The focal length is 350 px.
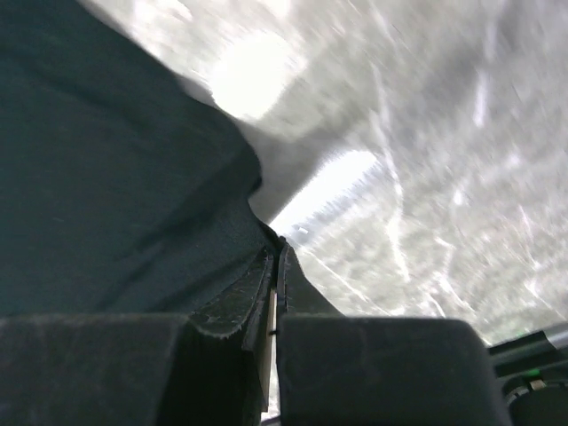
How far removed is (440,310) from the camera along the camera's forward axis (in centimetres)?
22.9

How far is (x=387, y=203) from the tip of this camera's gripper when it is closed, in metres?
0.080

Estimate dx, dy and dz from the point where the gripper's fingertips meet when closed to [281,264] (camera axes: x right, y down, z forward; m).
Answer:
(0.002, 0.000, -0.029)

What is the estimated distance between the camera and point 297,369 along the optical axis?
0.031 metres

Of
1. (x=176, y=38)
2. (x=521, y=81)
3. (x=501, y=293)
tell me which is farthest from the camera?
(x=501, y=293)

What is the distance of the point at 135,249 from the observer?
250 millimetres

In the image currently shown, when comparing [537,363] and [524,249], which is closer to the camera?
[524,249]

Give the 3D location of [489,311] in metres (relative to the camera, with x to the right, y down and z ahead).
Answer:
(0.127, 0.064, 0.221)

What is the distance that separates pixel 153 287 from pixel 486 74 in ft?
0.819

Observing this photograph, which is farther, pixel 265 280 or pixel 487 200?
pixel 487 200

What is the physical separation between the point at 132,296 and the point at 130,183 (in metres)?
0.098

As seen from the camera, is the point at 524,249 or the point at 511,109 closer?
the point at 511,109

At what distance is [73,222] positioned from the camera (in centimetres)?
24.7

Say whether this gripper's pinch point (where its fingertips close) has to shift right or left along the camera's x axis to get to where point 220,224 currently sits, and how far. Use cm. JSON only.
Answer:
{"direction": "left", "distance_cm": 4.1}

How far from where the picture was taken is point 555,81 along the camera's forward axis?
14.9cm

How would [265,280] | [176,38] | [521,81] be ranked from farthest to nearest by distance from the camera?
[176,38]
[521,81]
[265,280]

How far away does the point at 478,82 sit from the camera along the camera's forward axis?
15.6 cm

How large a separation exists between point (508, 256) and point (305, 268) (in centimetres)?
12.2

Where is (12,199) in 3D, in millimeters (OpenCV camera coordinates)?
(-192, -8, 238)

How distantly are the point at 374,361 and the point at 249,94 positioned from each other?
172 mm

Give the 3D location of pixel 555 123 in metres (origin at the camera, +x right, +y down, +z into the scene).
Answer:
(0.121, -0.040, 0.158)

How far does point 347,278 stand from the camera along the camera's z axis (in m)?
0.233

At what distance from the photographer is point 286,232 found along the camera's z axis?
22.5 centimetres

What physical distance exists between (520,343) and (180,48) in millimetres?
277

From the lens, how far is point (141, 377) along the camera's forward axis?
3.0 centimetres

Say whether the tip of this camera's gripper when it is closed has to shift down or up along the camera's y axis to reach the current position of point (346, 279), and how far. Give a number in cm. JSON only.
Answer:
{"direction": "down", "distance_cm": 2.7}

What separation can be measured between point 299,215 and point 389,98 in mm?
85
